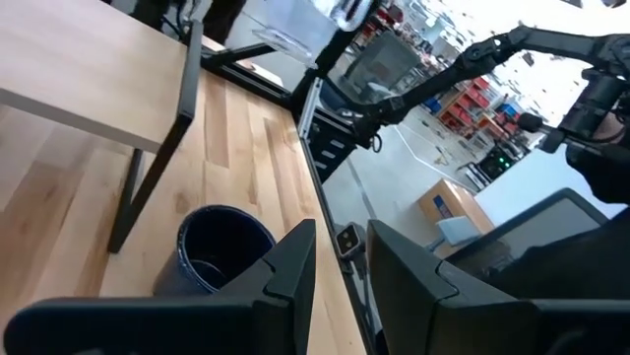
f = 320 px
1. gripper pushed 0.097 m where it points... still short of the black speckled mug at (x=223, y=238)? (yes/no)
Yes
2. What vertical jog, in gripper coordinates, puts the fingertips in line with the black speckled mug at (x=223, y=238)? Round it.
Shift 12 cm down.
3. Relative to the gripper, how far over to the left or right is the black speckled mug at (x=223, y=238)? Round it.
Roughly 11 cm left.
